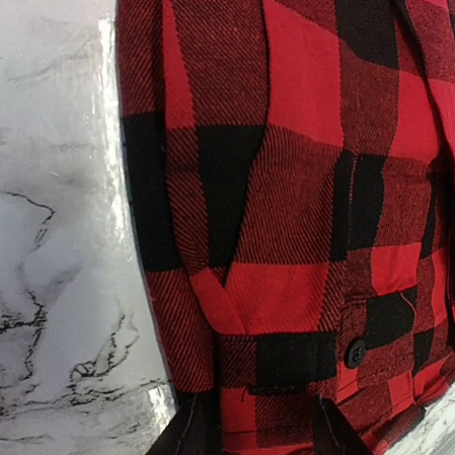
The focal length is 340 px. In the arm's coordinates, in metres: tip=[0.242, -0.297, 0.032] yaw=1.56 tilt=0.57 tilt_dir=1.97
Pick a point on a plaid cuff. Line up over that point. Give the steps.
Plaid cuff: pixel (295, 358)
Going straight down, the gripper lands at: (254, 410)
Gap right in the picture ≈ 0.013 m
Gap up in the picture ≈ 0.017 m
Picture right, in the arm's axes = (cos(yaw), sin(yaw)) = (cos(1.56), sin(1.56)) = (0.011, 1.000)
Picture up, in the arm's axes = (-sin(yaw), cos(yaw)) = (-1.000, 0.011)
Move = gap right * picture right + gap up * picture up = 0.013 * (0.011, 1.000) + 0.017 * (-1.000, 0.011) = (-0.017, 0.013) m
New position = tip + move = (0.242, -0.297) + (-0.017, 0.013) = (0.225, -0.284) m
Distance to move = sqrt((-0.017)^2 + 0.013^2) = 0.021 m
Lined up before the move (within 0.02 m)? 0.021 >= 0.02, so no
